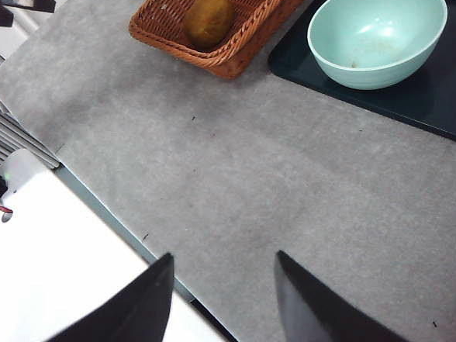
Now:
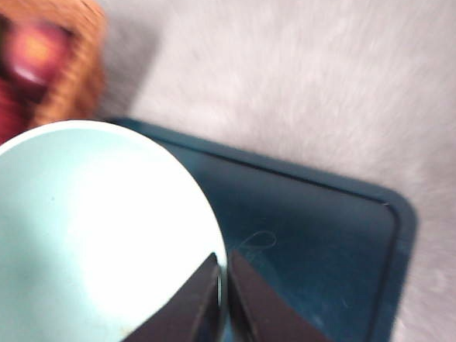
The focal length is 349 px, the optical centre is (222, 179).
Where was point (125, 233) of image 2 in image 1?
out of view
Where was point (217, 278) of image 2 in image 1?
on the gripper
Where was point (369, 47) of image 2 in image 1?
out of view
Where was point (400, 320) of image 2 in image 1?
out of view
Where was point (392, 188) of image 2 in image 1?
out of view
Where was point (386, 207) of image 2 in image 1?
out of view
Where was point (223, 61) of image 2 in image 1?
out of view
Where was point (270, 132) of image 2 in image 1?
out of view
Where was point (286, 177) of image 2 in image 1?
out of view
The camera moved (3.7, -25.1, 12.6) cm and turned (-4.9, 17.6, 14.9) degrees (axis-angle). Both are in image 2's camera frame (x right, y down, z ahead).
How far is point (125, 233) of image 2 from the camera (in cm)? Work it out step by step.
Match in image 1: out of view, so can't triangulate
Depth by eye: about 18.0 cm
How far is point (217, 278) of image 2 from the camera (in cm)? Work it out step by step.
Match in image 1: it moves with the camera, so can't triangulate
Depth by eye: about 10.5 cm
